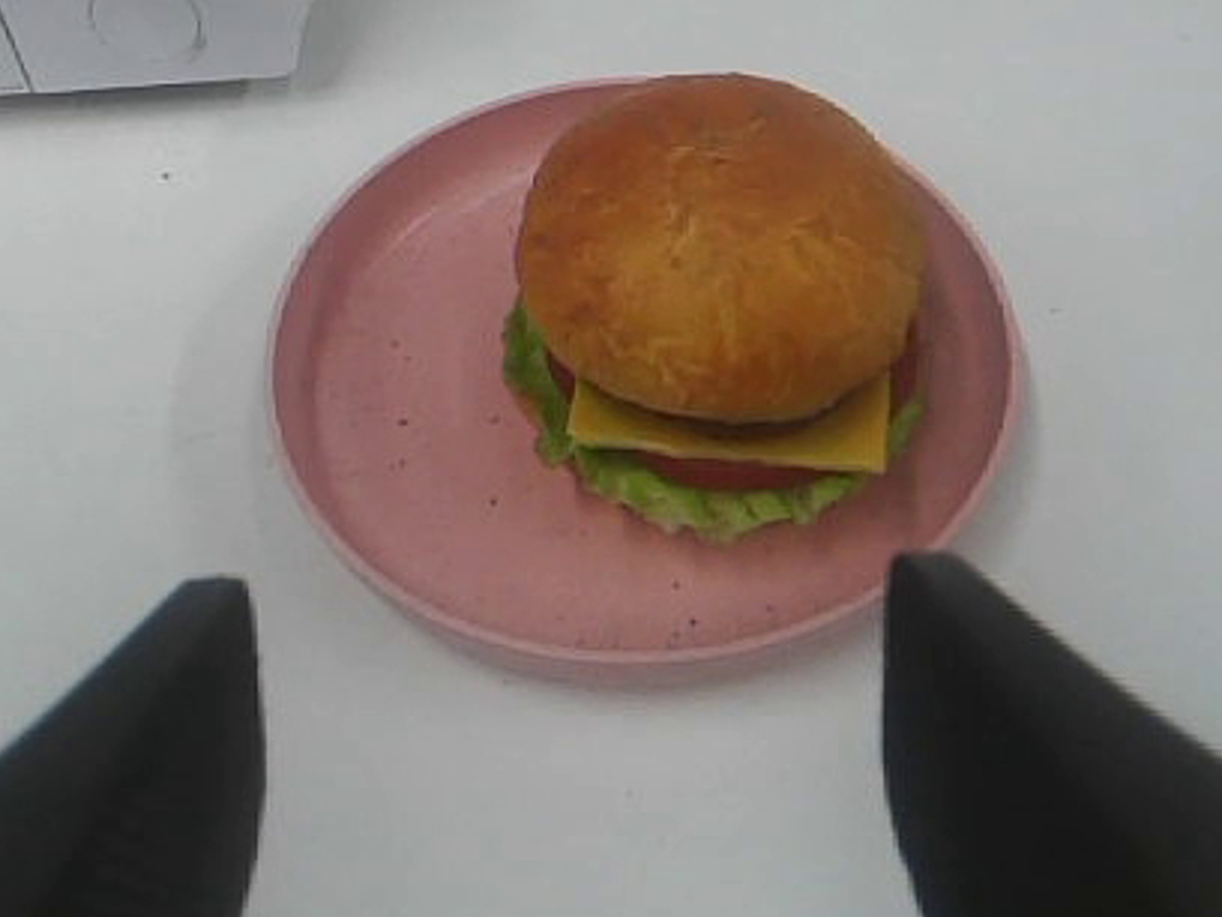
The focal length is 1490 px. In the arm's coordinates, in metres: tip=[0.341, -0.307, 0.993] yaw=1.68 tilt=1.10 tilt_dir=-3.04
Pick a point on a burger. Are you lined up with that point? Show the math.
Burger: pixel (720, 235)
Spot straight below the gripper: below the image
Error right in the image ≈ 0.043 m
Error up in the image ≈ 0.176 m
Image right, in the arm's axes = (cos(yaw), sin(yaw)) = (cos(1.68), sin(1.68)) = (-0.109, 0.994)
Image up, in the arm's axes = (-sin(yaw), cos(yaw)) = (-0.994, -0.109)
Move = error right × image right + error up × image up = 0.043 × (-0.109, 0.994) + 0.176 × (-0.994, -0.109) = (-0.180, 0.024) m
Goal = tip + move = (0.341, -0.307) + (-0.180, 0.024) = (0.161, -0.283) m
Distance to move = √((-0.180)² + 0.024²) = 0.182 m
Lined up (within 0.02 m)? 0.182 ≥ 0.02, so no
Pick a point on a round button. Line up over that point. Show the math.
Round button: pixel (142, 16)
Spot straight below the gripper: below the image
Error right in the image ≈ -0.124 m
Error up in the image ≈ 0.337 m
Image right, in the arm's axes = (cos(yaw), sin(yaw)) = (cos(1.68), sin(1.68)) = (-0.109, 0.994)
Image up, in the arm's axes = (-sin(yaw), cos(yaw)) = (-0.994, -0.109)
Move = error right × image right + error up × image up = -0.124 × (-0.109, 0.994) + 0.337 × (-0.994, -0.109) = (-0.321, -0.160) m
Goal = tip + move = (0.341, -0.307) + (-0.321, -0.160) = (0.020, -0.467) m
Distance to move = √((-0.321)² + (-0.160)²) = 0.359 m
Already lined up (within 0.02 m)? 0.359 ≥ 0.02, so no
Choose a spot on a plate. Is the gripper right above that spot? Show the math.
Plate: pixel (414, 468)
Spot straight below the gripper: below the image
Error right in the image ≈ -0.029 m
Error up in the image ≈ 0.184 m
Image right, in the arm's axes = (cos(yaw), sin(yaw)) = (cos(1.68), sin(1.68)) = (-0.109, 0.994)
Image up, in the arm's axes = (-sin(yaw), cos(yaw)) = (-0.994, -0.109)
Move = error right × image right + error up × image up = -0.029 × (-0.109, 0.994) + 0.184 × (-0.994, -0.109) = (-0.180, -0.049) m
Goal = tip + move = (0.341, -0.307) + (-0.180, -0.049) = (0.161, -0.356) m
Distance to move = √((-0.180)² + (-0.049)²) = 0.187 m
Lined up (within 0.02 m)? 0.187 ≥ 0.02, so no
